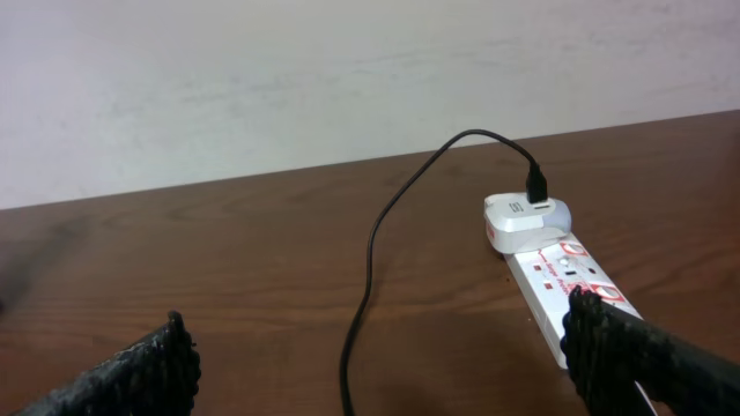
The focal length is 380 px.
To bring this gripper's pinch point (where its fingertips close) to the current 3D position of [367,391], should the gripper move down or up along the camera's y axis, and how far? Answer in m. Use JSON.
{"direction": "down", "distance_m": 0.099}

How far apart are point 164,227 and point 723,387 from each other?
1.938 ft

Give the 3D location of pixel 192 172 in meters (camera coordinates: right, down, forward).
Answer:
(-0.300, -0.058, 0.645)

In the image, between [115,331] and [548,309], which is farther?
[115,331]

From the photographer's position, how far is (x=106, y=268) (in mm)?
467

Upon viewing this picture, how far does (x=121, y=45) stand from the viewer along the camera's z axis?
54.3cm

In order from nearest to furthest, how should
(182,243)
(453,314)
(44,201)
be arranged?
(453,314), (182,243), (44,201)

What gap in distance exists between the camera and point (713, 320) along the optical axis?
0.27 meters

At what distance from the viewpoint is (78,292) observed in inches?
16.92

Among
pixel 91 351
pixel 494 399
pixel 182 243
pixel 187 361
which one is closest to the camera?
pixel 187 361

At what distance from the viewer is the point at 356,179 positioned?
22.42 inches

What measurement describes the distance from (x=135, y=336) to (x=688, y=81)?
78.2 cm

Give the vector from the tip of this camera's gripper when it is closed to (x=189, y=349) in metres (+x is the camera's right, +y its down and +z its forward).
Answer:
(-0.046, 0.002, 0.002)

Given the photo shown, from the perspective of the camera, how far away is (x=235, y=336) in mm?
336

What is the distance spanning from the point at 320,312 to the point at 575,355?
0.927 ft

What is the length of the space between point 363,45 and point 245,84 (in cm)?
18.7

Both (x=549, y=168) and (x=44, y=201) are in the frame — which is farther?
(x=44, y=201)

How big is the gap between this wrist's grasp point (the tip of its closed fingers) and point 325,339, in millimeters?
238

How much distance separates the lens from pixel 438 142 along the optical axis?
23.87 inches

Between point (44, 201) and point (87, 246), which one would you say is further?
point (44, 201)

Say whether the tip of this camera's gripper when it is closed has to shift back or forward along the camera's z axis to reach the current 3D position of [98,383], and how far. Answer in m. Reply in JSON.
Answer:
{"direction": "back", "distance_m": 0.028}

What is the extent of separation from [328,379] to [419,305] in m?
0.10

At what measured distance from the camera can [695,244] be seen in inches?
13.52

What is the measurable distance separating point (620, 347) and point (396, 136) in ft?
1.79

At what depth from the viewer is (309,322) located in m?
0.34

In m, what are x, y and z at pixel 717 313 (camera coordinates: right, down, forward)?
(0.263, 0.081, 0.279)

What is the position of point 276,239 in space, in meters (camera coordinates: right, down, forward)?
(-0.110, 0.041, 0.463)
